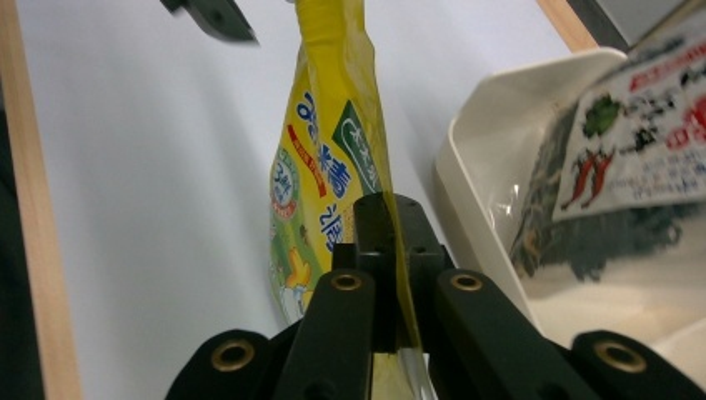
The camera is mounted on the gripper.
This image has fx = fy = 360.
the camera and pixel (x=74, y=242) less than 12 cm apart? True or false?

False

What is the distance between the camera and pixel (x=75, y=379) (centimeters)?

22.1 cm

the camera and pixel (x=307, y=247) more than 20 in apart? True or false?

False

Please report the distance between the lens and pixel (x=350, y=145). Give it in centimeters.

11.8 cm

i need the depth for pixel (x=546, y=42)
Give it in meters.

0.385 m

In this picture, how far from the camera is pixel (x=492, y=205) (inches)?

11.9 in

